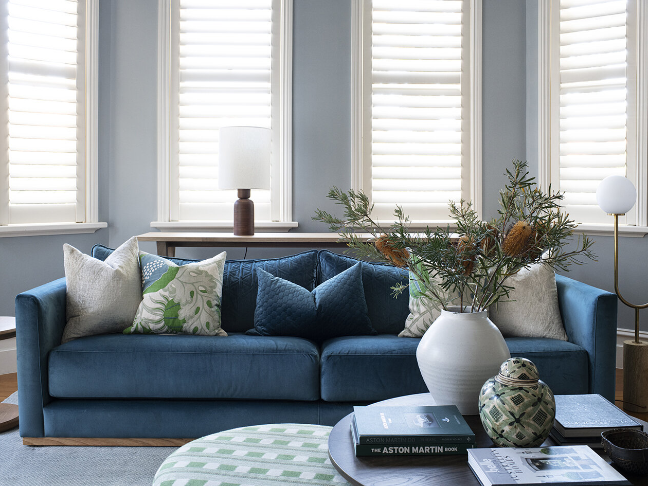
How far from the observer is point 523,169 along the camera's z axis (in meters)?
3.93

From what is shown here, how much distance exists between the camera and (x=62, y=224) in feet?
12.0

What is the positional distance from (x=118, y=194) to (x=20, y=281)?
0.82 m

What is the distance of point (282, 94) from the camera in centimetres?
381

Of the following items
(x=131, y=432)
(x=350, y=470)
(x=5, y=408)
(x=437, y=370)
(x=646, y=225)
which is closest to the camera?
(x=350, y=470)

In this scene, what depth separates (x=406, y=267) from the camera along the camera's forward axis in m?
1.52

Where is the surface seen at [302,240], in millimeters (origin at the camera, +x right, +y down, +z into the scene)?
(-130, -15, 3352)

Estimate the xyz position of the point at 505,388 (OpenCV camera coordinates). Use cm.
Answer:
(40, 32, 125)

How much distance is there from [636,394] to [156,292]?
2.41 metres

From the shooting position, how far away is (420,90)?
12.7 feet

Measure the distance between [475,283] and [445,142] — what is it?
261cm

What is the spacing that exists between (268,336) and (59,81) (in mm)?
2314

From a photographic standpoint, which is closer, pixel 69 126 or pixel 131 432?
pixel 131 432

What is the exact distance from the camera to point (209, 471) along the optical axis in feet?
4.49

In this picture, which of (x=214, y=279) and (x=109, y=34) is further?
(x=109, y=34)

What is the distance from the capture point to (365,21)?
12.5 ft

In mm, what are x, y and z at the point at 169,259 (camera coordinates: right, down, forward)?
(-788, 84, 2873)

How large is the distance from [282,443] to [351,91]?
2778 mm

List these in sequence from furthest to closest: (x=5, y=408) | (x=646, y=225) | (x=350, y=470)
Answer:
(x=646, y=225) > (x=5, y=408) > (x=350, y=470)

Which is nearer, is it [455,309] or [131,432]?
[455,309]

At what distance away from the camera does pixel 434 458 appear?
1244 millimetres

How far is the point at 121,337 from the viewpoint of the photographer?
2.42m

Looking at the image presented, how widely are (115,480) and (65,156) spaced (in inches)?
92.4
